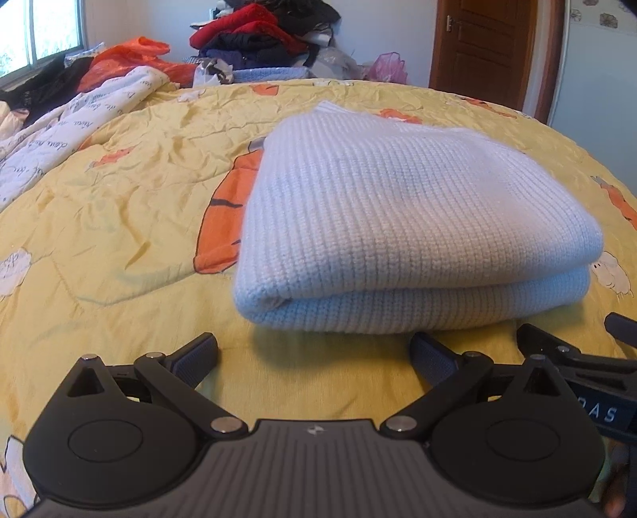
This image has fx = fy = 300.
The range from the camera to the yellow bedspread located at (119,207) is 22.7 centimeters.
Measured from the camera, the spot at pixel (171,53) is 186.7 centimeters away.
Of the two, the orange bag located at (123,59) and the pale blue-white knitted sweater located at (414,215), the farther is the orange bag.
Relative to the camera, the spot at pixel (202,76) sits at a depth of 69.7 centimeters.
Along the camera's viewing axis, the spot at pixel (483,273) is 12.3 centimeters out.
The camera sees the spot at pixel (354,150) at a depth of 15.8 centimeters.
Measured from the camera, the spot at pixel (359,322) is 13.5 centimeters away.
